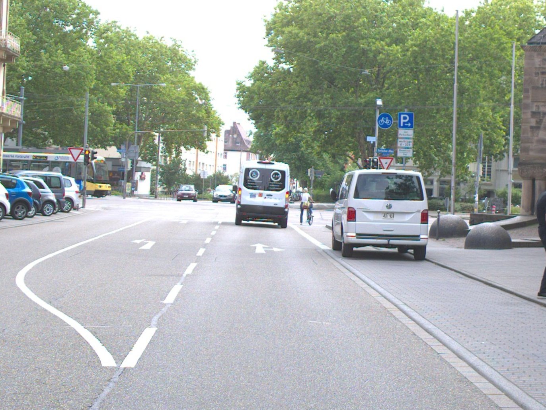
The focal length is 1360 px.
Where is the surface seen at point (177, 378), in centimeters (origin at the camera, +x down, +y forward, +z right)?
(132, 1047, -74)

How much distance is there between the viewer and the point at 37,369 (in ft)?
35.4

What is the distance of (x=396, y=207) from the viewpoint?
2950 centimetres

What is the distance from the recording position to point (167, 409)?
9032 millimetres

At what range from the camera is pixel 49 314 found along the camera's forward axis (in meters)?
15.0

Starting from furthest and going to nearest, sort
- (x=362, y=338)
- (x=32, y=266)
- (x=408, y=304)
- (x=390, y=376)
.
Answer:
1. (x=32, y=266)
2. (x=408, y=304)
3. (x=362, y=338)
4. (x=390, y=376)

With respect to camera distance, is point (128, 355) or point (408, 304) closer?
point (128, 355)

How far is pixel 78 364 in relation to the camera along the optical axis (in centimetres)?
1124

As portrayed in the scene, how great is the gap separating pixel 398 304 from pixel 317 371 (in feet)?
21.5

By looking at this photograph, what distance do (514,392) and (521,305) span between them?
8374 mm

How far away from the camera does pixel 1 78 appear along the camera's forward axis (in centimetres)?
7422

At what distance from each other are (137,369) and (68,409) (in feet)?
6.63

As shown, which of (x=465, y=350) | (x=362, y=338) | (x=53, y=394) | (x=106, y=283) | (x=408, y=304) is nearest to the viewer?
(x=53, y=394)

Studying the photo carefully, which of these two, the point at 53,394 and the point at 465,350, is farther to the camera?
the point at 465,350

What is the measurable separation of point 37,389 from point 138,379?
0.87 meters

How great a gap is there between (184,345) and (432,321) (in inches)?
151

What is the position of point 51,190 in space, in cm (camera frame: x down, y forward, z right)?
(-56, 5270, -855)

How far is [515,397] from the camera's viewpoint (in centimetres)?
999

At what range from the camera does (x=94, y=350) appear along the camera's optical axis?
12.1 m

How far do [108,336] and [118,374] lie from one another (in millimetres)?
2502

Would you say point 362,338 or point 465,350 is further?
point 362,338

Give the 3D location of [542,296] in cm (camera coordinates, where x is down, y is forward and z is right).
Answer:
(129, 1934, 382)

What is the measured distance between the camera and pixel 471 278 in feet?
77.8
